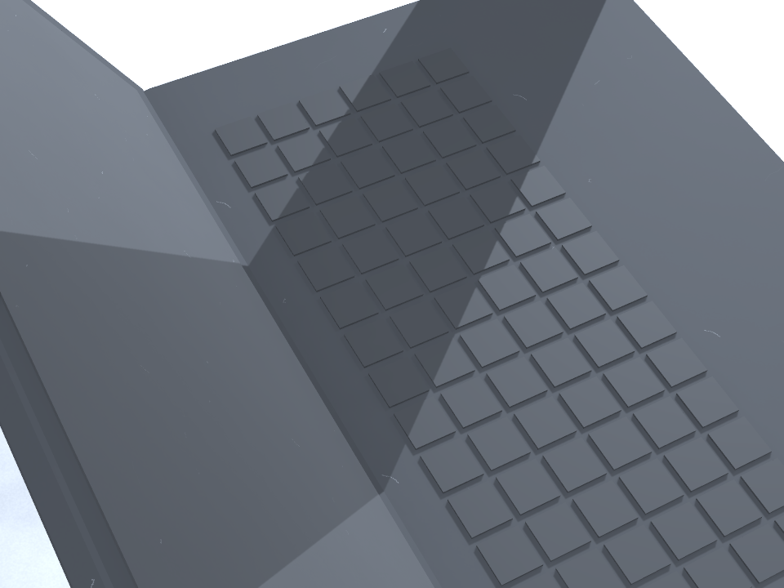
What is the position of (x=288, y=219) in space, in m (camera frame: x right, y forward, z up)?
(-0.040, 0.536, 0.029)

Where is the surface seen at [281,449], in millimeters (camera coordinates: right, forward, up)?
(-32, 399, -45)

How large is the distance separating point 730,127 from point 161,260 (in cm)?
26.9

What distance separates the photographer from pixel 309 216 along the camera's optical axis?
0.537 metres

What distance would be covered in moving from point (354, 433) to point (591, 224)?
0.441ft

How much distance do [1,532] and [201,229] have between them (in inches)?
4.91

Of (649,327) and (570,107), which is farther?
(570,107)

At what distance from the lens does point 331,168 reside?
0.552 meters

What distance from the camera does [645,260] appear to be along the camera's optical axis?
533 millimetres

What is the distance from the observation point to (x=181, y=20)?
0.618 meters

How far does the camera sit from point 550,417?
487mm

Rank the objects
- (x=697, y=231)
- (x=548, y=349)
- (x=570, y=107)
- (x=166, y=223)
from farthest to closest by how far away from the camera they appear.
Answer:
1. (x=570, y=107)
2. (x=697, y=231)
3. (x=548, y=349)
4. (x=166, y=223)

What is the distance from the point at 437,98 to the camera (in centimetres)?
57.9

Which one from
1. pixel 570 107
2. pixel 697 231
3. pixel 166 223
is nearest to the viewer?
pixel 166 223

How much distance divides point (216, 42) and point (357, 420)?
21.1 cm

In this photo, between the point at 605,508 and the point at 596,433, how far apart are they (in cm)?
2.9

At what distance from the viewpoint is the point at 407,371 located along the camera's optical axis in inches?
19.51

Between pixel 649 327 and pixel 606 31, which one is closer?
pixel 649 327

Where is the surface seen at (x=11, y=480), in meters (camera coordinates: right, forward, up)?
(-0.131, 0.475, -0.064)

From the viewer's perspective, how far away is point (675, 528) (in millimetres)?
463

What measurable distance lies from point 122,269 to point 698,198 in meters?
0.262

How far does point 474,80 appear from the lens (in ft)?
1.925

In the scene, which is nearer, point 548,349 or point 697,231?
point 548,349
